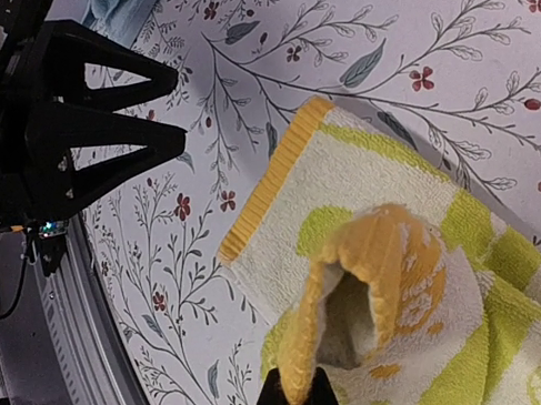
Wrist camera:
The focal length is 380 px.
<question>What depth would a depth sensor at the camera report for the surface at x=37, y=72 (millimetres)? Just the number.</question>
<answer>151</answer>
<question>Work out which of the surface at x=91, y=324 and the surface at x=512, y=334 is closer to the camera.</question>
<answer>surface at x=512, y=334</answer>
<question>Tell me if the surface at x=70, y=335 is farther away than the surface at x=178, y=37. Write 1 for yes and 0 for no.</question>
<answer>1</answer>
